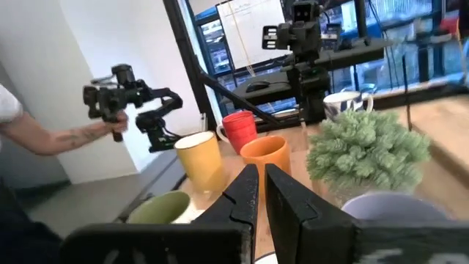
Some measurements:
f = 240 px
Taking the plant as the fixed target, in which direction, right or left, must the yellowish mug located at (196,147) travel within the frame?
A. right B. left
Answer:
A
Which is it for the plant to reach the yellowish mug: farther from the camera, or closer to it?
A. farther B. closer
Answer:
A
